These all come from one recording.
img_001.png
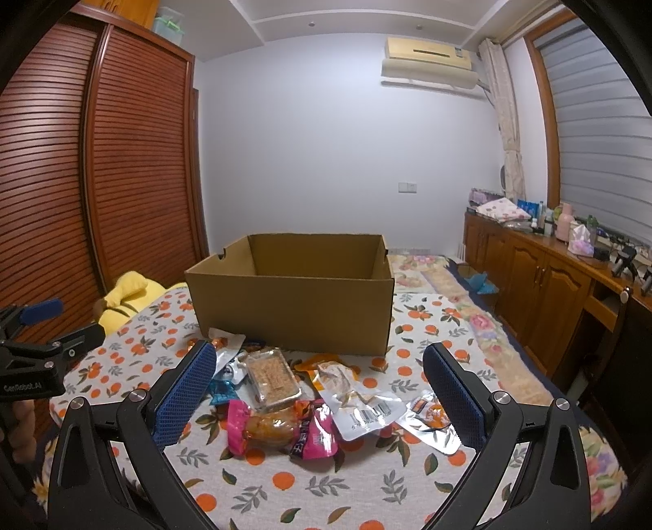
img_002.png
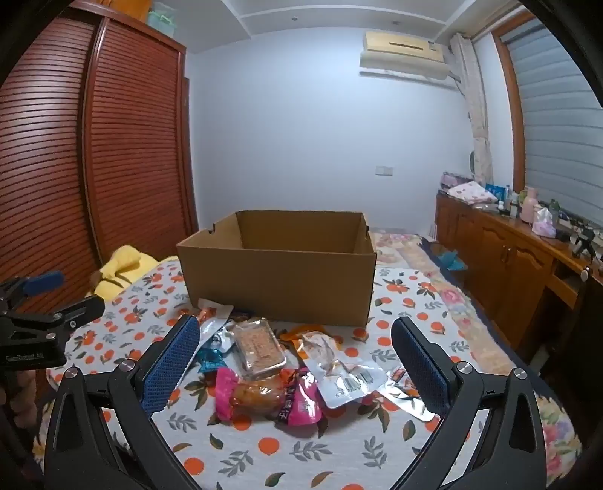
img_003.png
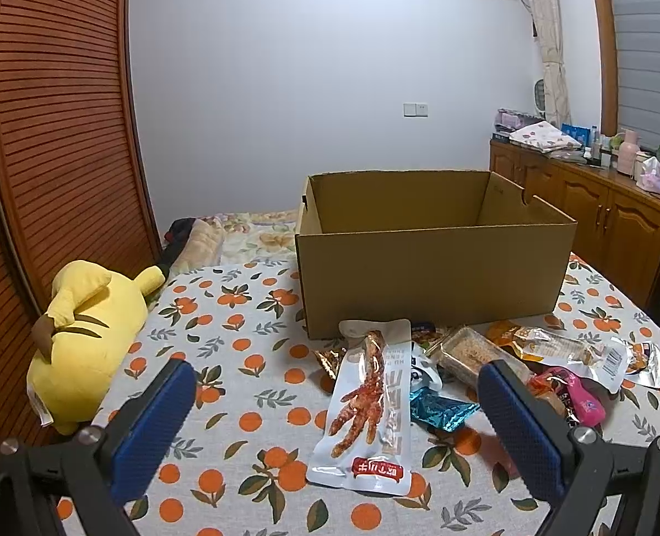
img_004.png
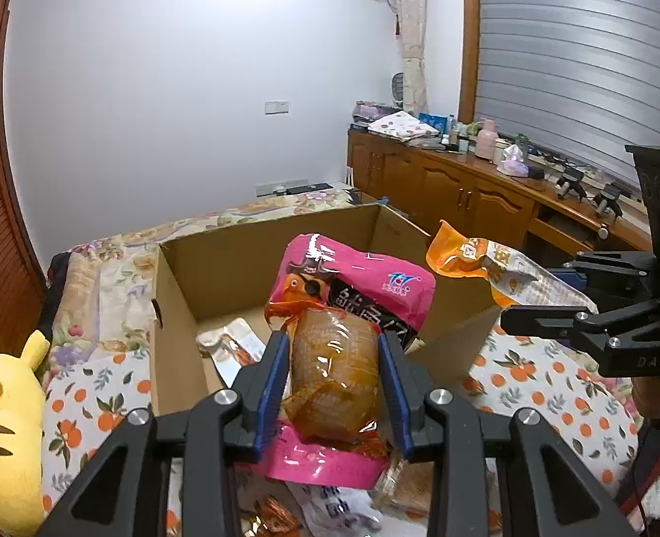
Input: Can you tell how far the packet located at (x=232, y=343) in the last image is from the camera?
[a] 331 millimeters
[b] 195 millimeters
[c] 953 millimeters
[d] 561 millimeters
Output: a
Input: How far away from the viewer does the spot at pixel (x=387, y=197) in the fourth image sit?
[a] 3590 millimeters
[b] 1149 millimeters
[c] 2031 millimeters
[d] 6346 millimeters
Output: c
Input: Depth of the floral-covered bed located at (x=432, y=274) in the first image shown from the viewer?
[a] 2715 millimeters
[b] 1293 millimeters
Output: b
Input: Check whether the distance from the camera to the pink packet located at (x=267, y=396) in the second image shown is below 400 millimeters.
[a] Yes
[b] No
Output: a
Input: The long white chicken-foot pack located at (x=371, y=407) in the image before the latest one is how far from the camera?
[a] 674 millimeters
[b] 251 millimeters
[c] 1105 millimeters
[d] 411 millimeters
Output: b
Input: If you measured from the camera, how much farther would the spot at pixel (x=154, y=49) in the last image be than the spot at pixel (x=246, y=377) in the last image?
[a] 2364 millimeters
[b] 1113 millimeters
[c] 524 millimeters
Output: b
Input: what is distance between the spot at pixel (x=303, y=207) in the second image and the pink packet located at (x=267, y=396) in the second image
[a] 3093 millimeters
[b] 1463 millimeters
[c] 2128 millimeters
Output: c
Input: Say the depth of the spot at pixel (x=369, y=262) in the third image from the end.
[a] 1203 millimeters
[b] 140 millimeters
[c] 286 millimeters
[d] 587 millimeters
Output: c
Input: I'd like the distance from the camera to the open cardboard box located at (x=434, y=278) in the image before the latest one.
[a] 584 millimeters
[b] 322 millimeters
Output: b
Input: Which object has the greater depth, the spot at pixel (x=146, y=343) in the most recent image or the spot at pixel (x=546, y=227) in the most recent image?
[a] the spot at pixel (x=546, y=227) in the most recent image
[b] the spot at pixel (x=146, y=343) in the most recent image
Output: a
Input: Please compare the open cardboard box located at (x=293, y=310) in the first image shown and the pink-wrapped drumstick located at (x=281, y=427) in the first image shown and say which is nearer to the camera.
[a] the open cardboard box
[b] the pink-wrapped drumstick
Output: b
